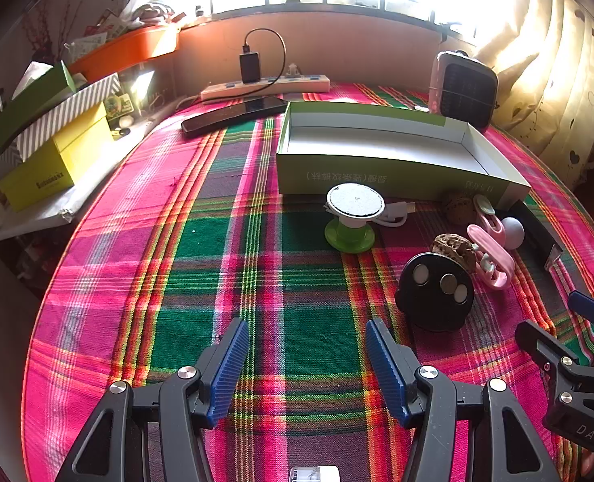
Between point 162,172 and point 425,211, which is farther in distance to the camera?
point 162,172

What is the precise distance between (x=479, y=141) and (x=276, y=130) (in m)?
0.259

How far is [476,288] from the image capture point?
132 mm

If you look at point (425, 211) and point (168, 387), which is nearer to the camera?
point (168, 387)

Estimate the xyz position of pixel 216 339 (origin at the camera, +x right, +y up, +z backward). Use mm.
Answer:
(-43, -52, -120)

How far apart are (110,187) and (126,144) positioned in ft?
0.511

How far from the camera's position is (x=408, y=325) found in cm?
12.0

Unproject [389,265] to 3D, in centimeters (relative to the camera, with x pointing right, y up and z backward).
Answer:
(5.8, -1.5, -14.8)

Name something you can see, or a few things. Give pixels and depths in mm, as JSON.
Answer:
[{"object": "small heater", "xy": [464, 93], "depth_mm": 274}, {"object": "charger", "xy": [250, 67], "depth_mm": 403}, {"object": "black disc", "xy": [436, 293], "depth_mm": 115}, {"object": "black phone", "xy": [234, 115], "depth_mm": 310}]

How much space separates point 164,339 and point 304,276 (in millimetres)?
91

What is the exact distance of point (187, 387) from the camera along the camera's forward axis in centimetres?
6.3

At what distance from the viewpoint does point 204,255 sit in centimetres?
16.0

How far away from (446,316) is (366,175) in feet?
0.364

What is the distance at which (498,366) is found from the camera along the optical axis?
0.311ft

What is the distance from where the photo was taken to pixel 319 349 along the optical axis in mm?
115

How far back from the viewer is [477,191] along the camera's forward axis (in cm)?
16.9

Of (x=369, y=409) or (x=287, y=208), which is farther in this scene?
(x=287, y=208)

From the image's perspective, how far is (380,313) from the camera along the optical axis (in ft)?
0.415
